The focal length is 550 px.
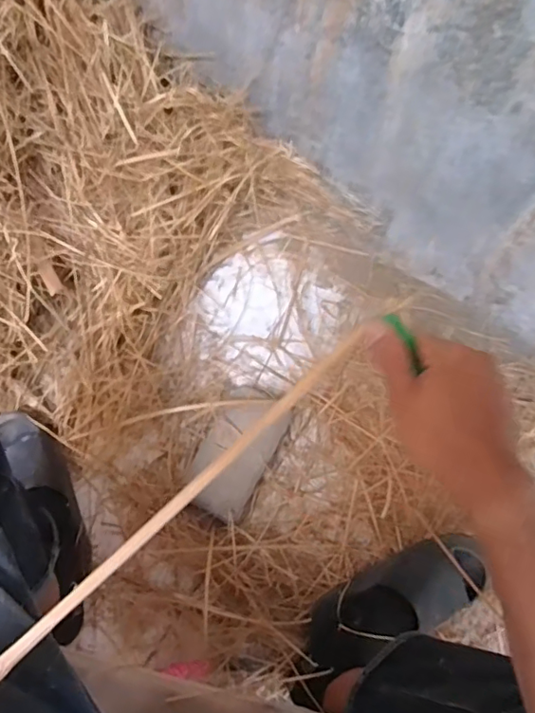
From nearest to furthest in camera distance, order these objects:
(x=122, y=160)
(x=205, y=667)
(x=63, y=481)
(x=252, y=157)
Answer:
(x=205, y=667) → (x=63, y=481) → (x=122, y=160) → (x=252, y=157)

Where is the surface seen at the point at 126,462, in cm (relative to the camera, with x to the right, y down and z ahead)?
(-23.3, 17.9, 87.6)

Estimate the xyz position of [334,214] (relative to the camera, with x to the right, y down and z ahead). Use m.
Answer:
(0.114, -0.240, 1.058)

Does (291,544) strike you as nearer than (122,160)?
Yes

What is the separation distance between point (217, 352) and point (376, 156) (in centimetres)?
39.6

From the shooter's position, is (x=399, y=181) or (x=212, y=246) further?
(x=212, y=246)

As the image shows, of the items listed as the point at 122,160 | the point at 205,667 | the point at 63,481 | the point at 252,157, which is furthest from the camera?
the point at 252,157

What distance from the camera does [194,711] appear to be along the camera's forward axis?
1.710 feet

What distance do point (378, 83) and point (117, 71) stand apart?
0.38 meters

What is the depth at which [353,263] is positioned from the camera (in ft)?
3.60

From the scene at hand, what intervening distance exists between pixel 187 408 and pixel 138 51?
0.55 meters

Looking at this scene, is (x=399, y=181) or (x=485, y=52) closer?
(x=485, y=52)

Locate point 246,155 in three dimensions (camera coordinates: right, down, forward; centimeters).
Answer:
(-4.1, -32.0, 98.9)

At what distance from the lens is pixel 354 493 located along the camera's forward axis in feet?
2.77

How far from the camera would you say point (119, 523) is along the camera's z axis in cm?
84.0

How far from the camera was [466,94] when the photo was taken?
31.24 inches

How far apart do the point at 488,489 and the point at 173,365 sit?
0.67 metres

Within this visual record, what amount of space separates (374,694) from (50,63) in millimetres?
956

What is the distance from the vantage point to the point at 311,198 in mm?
1106

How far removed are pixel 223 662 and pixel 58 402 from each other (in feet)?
1.62

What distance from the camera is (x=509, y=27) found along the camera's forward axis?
0.71 m

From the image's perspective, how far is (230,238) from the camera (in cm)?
108.2

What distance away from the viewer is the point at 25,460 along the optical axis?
795 millimetres
